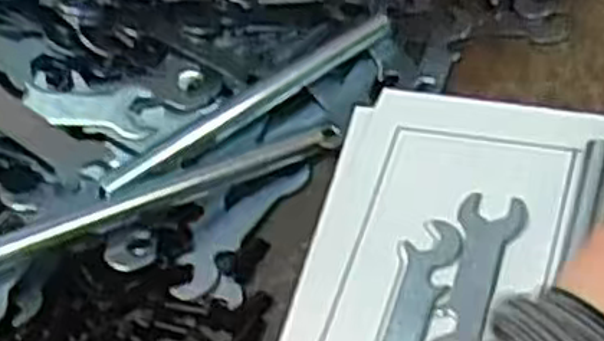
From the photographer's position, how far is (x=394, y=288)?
1.346ft

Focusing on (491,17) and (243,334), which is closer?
(243,334)

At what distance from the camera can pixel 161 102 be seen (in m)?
0.511

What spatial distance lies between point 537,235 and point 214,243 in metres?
0.159

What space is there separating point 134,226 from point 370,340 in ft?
0.443

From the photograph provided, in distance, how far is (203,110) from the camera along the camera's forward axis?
0.529 meters

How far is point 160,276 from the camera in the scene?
461mm

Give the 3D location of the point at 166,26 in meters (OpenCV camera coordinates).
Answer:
(-0.075, -0.080, 0.531)

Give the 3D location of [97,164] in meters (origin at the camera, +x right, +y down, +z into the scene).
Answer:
(-0.103, -0.003, 0.490)

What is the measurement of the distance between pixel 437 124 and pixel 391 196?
46mm

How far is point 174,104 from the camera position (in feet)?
1.679

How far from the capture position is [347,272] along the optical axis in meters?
0.428

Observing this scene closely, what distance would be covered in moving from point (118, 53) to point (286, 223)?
0.466ft

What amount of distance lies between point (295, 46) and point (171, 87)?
0.074 m

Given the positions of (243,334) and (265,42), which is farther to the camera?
(265,42)

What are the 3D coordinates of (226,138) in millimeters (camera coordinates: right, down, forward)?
(-39, -17, 501)

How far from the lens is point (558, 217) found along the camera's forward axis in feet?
1.357

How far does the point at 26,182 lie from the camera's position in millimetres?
493

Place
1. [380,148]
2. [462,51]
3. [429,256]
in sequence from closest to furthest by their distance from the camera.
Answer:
1. [429,256]
2. [380,148]
3. [462,51]

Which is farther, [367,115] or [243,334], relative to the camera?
[367,115]

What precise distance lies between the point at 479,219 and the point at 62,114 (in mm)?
220

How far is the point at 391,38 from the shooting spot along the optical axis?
0.529m

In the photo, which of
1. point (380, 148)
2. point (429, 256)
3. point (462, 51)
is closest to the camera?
point (429, 256)
